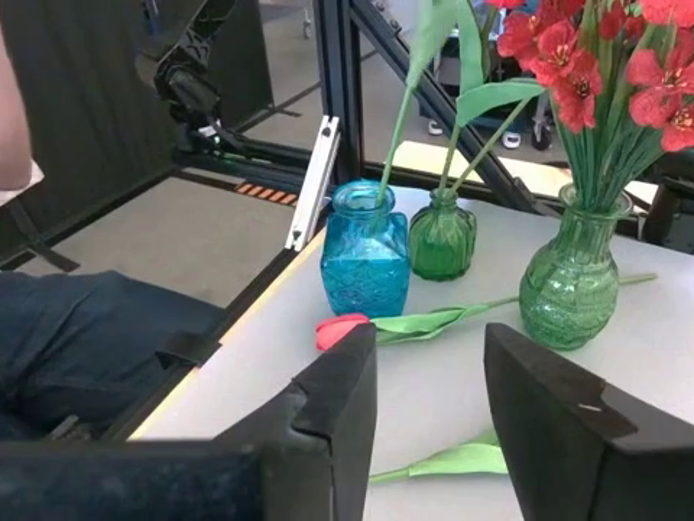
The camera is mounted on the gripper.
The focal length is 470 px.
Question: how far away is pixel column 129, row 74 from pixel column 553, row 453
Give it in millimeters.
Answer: About 2470 millimeters.

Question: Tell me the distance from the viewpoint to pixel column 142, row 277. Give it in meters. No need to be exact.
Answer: Depth: 1.81 meters.

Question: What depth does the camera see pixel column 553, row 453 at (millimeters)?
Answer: Around 69 millimeters.

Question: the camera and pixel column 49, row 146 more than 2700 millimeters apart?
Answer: No

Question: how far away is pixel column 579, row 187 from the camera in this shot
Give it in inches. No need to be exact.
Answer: Approximately 12 inches.

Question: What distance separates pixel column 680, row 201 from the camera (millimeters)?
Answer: About 409 millimeters from the camera.

